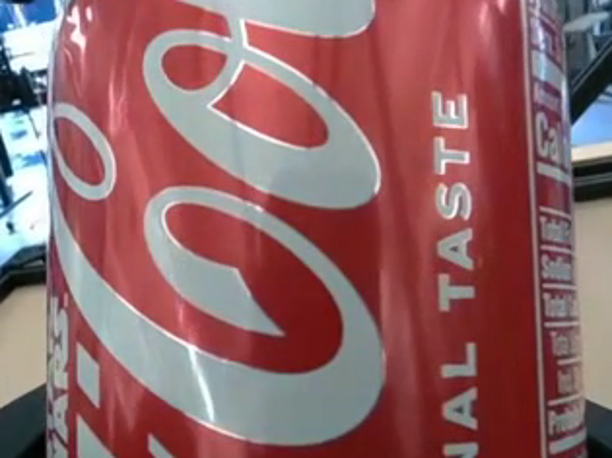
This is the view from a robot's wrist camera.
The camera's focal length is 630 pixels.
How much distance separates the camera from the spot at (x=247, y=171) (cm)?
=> approx. 6.3 cm
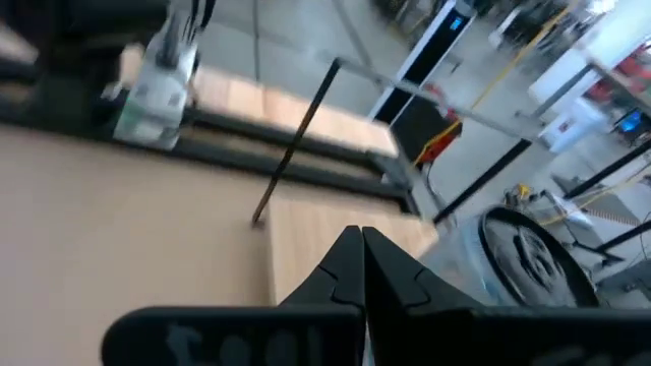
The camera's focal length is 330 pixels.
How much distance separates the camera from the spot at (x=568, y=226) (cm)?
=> approx. 248.2 cm
